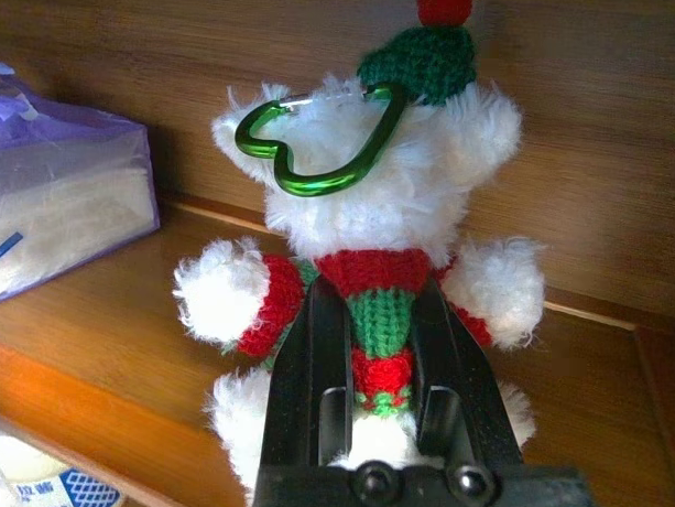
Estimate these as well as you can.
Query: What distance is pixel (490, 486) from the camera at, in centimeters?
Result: 5.9 cm
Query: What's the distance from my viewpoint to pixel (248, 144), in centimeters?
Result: 9.0 cm
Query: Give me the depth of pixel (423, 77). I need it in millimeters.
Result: 88 mm
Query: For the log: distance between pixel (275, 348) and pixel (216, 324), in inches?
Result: 0.6 in
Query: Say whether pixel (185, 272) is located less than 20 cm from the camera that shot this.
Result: yes
